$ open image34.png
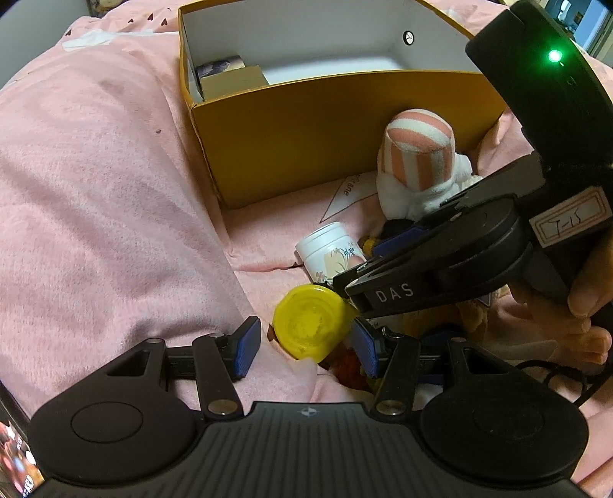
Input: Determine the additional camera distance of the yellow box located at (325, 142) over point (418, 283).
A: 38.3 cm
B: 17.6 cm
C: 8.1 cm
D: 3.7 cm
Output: C
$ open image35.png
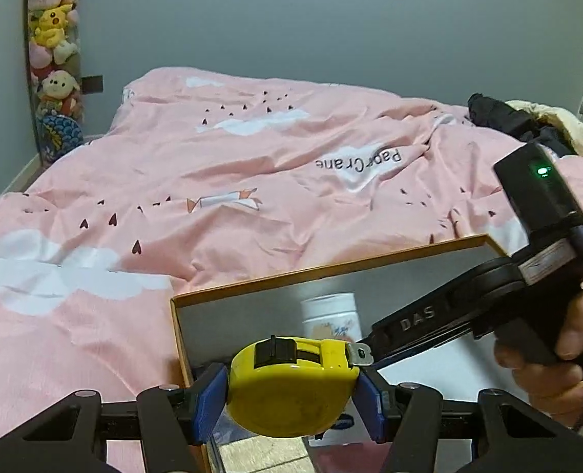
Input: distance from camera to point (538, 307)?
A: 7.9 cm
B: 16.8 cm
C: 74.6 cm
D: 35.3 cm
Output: B
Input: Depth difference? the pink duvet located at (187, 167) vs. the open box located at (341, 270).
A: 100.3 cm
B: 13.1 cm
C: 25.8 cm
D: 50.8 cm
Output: C
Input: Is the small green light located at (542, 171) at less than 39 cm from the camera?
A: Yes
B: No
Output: A
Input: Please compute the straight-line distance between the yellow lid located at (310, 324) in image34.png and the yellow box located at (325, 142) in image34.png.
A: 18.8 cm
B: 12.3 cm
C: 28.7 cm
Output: B
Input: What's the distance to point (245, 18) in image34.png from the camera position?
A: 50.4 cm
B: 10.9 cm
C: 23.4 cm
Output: C
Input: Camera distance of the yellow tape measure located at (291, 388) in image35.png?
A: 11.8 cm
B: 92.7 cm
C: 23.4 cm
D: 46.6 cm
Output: A
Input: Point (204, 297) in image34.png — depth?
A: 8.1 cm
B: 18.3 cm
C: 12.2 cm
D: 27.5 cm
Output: C
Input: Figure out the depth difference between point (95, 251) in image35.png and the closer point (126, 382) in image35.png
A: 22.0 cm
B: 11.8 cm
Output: B
